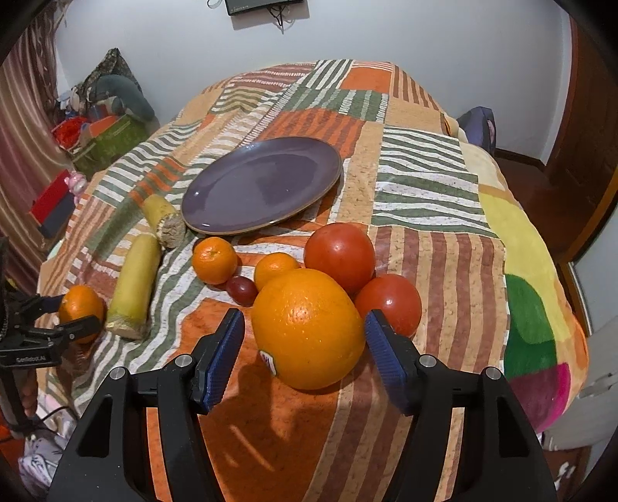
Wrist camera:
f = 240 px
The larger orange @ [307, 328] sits 10.3 cm from the camera.
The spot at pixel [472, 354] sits 12.6 cm from the camera.
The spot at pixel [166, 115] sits 124.0 cm from the camera.
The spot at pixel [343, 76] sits 47.5 cm from the camera.
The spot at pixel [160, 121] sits 126.8 cm from the camera.
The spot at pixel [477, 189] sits 21.7 cm from the camera.
